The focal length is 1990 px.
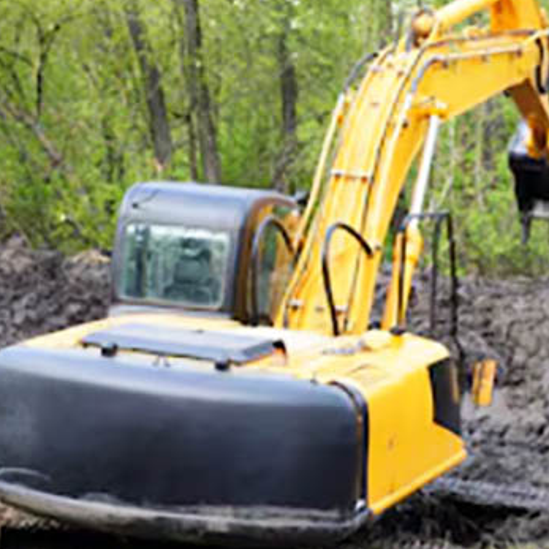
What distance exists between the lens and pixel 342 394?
8123 mm

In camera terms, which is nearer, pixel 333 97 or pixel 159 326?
pixel 159 326

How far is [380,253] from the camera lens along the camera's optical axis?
9663 mm

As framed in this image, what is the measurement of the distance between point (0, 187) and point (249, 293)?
1737 centimetres

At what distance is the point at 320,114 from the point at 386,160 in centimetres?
1644

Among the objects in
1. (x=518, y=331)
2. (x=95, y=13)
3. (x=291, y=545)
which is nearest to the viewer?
(x=291, y=545)

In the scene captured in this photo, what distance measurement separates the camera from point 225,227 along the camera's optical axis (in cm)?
949

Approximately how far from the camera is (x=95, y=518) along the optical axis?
8295 millimetres

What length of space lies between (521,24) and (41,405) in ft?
15.6

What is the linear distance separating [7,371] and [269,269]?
1.68m

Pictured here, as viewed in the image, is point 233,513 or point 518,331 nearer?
point 233,513

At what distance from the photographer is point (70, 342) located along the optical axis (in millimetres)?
8727

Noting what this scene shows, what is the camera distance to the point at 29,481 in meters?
8.45

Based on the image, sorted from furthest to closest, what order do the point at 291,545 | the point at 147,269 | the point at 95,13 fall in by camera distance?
the point at 95,13, the point at 147,269, the point at 291,545

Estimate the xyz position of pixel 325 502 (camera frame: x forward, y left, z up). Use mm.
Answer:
(8082, -205, -930)

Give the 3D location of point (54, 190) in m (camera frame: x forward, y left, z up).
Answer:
(25.81, 2.81, 1.07)

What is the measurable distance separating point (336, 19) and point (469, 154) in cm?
275

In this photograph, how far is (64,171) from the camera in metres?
25.3

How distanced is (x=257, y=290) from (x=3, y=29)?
50.7 ft

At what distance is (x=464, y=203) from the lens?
2403cm

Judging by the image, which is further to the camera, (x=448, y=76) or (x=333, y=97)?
(x=333, y=97)

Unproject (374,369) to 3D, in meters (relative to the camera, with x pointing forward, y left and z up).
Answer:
(8.61, -0.43, -0.41)

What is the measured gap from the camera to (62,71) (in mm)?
25889
